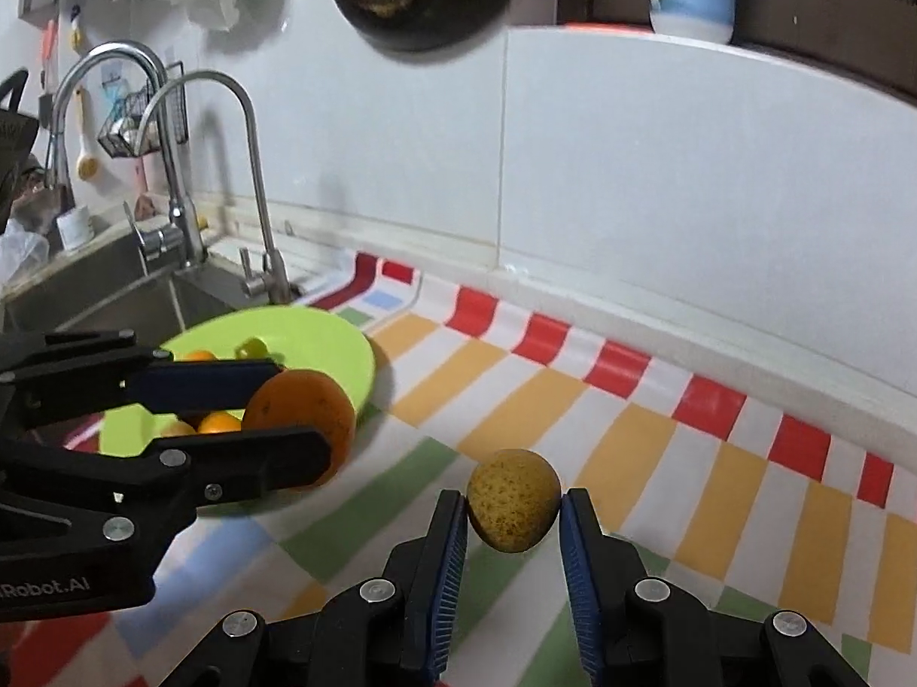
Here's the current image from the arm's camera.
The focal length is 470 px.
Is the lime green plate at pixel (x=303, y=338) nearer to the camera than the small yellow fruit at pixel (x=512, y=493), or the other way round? The small yellow fruit.
